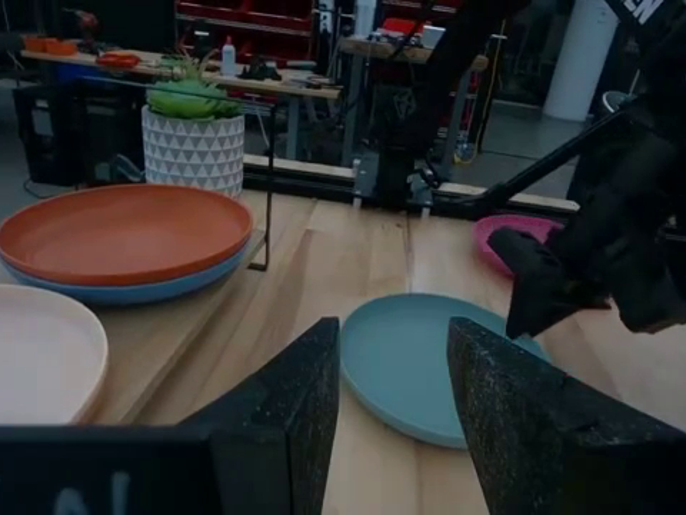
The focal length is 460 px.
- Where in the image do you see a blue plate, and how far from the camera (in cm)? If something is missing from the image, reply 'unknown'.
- [172, 283], 36.2 centimeters
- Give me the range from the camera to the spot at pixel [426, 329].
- 42.4 centimeters
